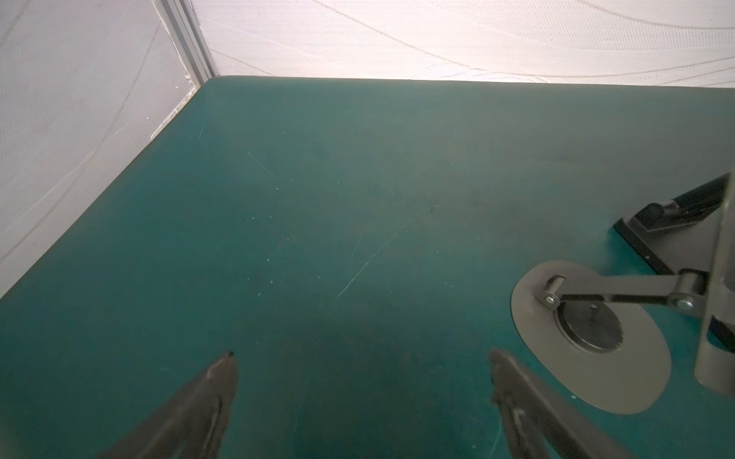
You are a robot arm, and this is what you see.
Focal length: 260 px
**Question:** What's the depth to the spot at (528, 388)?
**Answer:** 3.0in

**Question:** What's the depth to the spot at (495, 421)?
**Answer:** 5.2in

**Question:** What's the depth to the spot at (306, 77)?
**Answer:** 15.2in

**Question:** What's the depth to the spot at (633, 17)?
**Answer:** 11.8in

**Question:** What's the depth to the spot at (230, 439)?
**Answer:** 5.2in

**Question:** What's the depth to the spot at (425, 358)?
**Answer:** 6.0in

